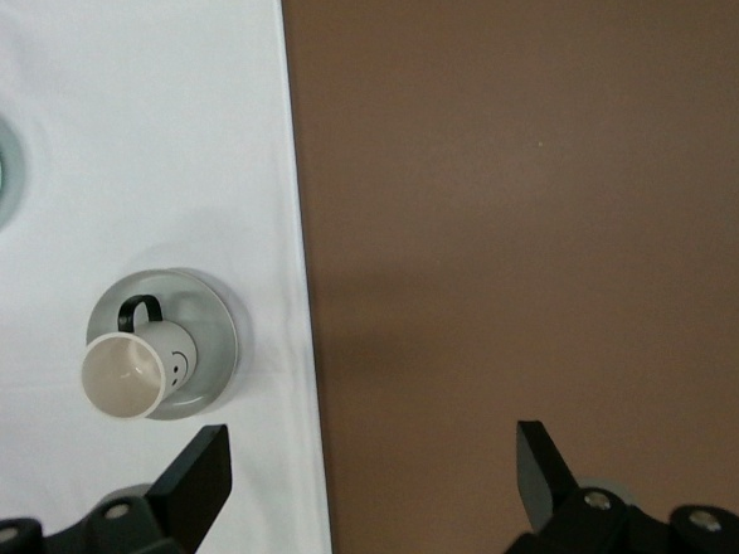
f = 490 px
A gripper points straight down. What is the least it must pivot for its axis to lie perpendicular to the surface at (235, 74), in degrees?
0
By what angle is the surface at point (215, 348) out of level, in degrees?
9
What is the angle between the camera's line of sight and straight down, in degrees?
10
